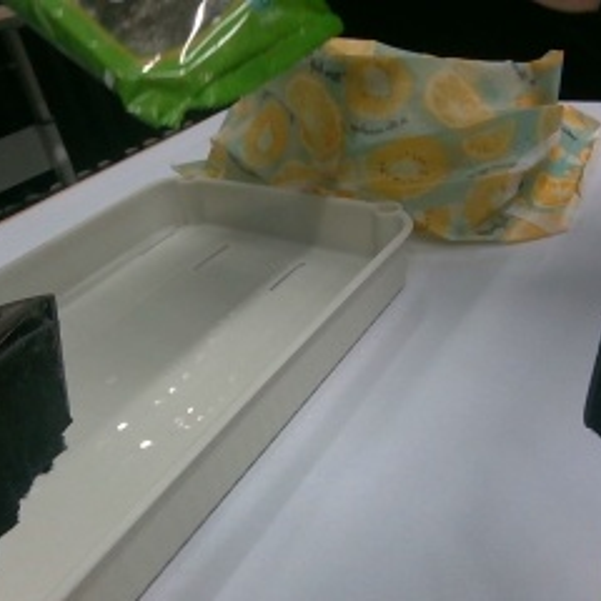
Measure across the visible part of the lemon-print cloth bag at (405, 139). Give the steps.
Actual size ≈ 26.4 cm
Edge pixels: (221, 128), (589, 150)
Size in pixels = sqrt((589 - 221)^2 + (150 - 128)^2) = 369 px
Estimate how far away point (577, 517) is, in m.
0.186
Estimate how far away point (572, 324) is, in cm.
26.4
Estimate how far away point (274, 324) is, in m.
0.299
